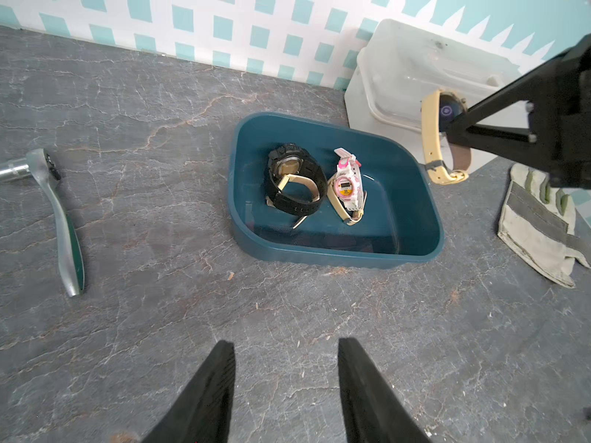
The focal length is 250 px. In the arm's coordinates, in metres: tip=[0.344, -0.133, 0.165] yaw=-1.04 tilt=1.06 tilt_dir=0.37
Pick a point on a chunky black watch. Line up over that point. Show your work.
Chunky black watch: at (293, 179)
Spot straight below the gripper: (237, 370)
Offset right in the image ≈ 0.049 m
Offset up in the image ≈ 0.196 m
Image right, in the arm's axes = (cos(yaw), sin(yaw)) = (cos(-1.04), sin(-1.04)) = (0.506, -0.862)
Image up, in the arm's axes = (-sin(yaw), cos(yaw)) = (0.862, 0.506)
Move = offset right × image right + offset up × image up = 0.049 × (0.506, -0.862) + 0.196 × (0.862, 0.506) = (0.194, 0.057) m
New position = tip + move = (0.344, -0.133) + (0.194, 0.057) = (0.538, -0.076) m
Length of the move = √(0.194² + 0.057²) = 0.202 m
Already lined up (within 0.02 m)? 0.202 ≥ 0.02, so no
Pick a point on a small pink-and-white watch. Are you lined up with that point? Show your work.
Small pink-and-white watch: at (345, 184)
Spot straight below the gripper: (237, 370)
Offset right in the image ≈ 0.112 m
Offset up in the image ≈ 0.188 m
Image right, in the arm's axes = (cos(yaw), sin(yaw)) = (cos(-1.04), sin(-1.04)) = (0.506, -0.862)
Image up, in the arm's axes = (-sin(yaw), cos(yaw)) = (0.862, 0.506)
Move = offset right × image right + offset up × image up = 0.112 × (0.506, -0.862) + 0.188 × (0.862, 0.506) = (0.219, -0.001) m
New position = tip + move = (0.344, -0.133) + (0.219, -0.001) = (0.563, -0.134) m
Length of the move = √(0.219² + (-0.001)²) = 0.219 m
Lined up (within 0.02 m)? 0.219 ≥ 0.02, so no
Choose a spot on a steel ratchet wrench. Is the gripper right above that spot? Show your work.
Steel ratchet wrench: at (67, 230)
Spot straight below the gripper: (237, 370)
Offset right in the image ≈ -0.162 m
Offset up in the image ≈ 0.099 m
Image right, in the arm's axes = (cos(yaw), sin(yaw)) = (cos(-1.04), sin(-1.04)) = (0.506, -0.862)
Image up, in the arm's axes = (-sin(yaw), cos(yaw)) = (0.862, 0.506)
Move = offset right × image right + offset up × image up = -0.162 × (0.506, -0.862) + 0.099 × (0.862, 0.506) = (0.003, 0.190) m
New position = tip + move = (0.344, -0.133) + (0.003, 0.190) = (0.347, 0.057) m
Length of the move = √(0.003² + 0.190²) = 0.190 m
Lined up (within 0.02 m)? 0.190 ≥ 0.02, so no
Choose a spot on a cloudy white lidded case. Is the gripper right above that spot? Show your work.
Cloudy white lidded case: at (405, 76)
Spot straight below the gripper: (237, 370)
Offset right in the image ≈ 0.169 m
Offset up in the image ≈ 0.297 m
Image right, in the arm's axes = (cos(yaw), sin(yaw)) = (cos(-1.04), sin(-1.04)) = (0.506, -0.862)
Image up, in the arm's axes = (-sin(yaw), cos(yaw)) = (0.862, 0.506)
Move = offset right × image right + offset up × image up = 0.169 × (0.506, -0.862) + 0.297 × (0.862, 0.506) = (0.342, 0.005) m
New position = tip + move = (0.344, -0.133) + (0.342, 0.005) = (0.686, -0.128) m
Length of the move = √(0.342² + 0.005²) = 0.342 m
Lined up (within 0.02 m)? 0.342 ≥ 0.02, so no
